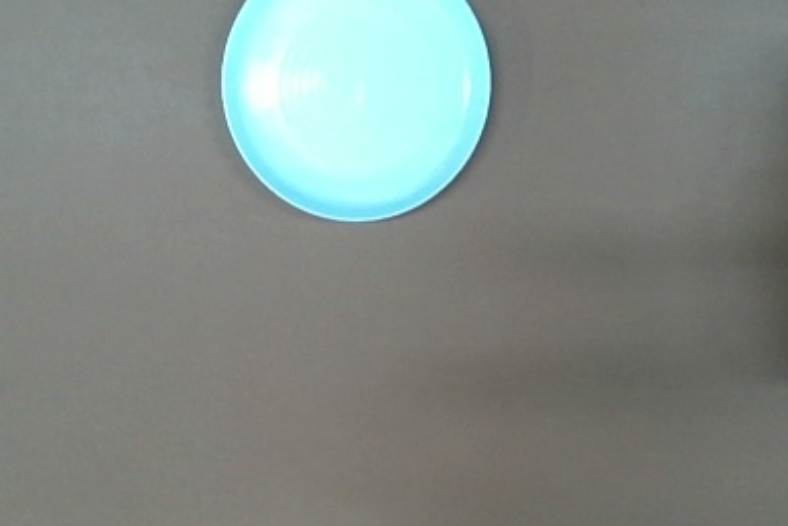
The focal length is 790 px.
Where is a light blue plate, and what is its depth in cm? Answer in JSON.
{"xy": [358, 68], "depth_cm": 55.2}
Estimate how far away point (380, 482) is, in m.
0.622
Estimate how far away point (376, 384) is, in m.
0.606
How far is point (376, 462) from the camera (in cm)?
61.9
